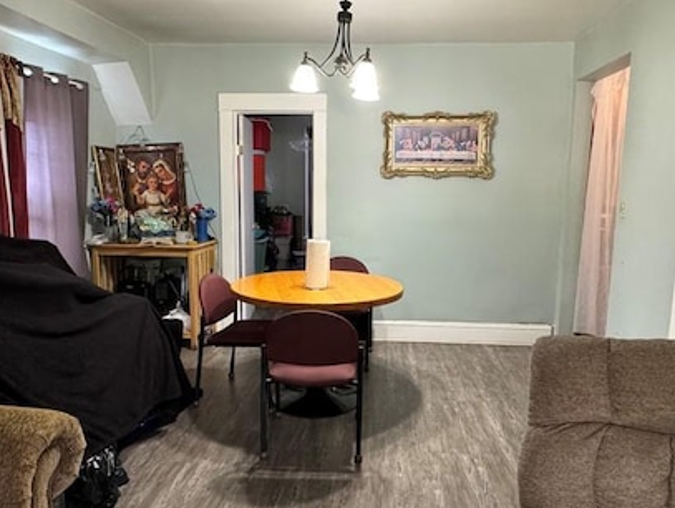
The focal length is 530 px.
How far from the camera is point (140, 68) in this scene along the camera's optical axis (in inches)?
160

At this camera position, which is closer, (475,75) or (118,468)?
(118,468)

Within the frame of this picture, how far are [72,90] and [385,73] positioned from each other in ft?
7.25

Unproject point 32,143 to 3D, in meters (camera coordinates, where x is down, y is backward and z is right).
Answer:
(-0.66, -3.30, -1.84)

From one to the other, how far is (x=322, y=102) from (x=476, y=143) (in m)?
1.24

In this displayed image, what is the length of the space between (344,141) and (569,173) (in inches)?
69.6

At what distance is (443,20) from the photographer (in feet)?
11.2

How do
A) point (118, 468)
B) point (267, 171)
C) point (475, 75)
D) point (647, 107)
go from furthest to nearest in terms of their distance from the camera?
point (267, 171) > point (475, 75) > point (647, 107) > point (118, 468)

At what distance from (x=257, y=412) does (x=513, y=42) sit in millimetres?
3200

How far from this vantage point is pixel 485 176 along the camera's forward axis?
13.6 ft

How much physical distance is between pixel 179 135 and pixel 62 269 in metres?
1.80

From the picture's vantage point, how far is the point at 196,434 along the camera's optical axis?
9.20 ft

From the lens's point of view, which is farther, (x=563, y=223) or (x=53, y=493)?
(x=563, y=223)

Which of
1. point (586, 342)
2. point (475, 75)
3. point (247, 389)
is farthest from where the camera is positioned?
point (475, 75)

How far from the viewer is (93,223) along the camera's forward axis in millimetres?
4068

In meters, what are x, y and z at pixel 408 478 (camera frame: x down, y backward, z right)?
(1.01, -2.37, 0.32)

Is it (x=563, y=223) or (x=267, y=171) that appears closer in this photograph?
(x=563, y=223)

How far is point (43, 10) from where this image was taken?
2901mm

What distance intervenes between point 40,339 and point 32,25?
5.82 ft

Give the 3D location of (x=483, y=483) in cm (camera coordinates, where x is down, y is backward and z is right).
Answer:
(102, -232, 65)

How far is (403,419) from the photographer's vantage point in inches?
116

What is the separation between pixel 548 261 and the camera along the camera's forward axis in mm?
4213

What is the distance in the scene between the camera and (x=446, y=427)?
2.85 meters
